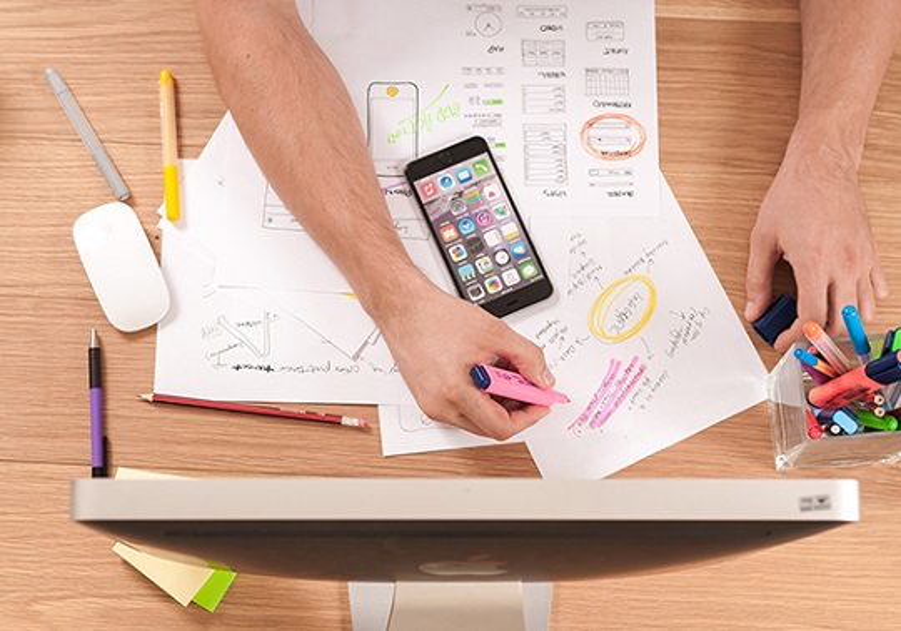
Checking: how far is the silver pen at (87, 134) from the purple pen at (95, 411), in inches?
9.3 in
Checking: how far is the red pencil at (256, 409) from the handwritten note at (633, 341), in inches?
12.2 in
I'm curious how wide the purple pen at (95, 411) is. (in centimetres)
0.9 cm
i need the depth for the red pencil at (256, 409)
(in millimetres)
1272 mm
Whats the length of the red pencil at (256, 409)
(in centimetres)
18.1 cm
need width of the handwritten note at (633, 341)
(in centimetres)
19.4 cm
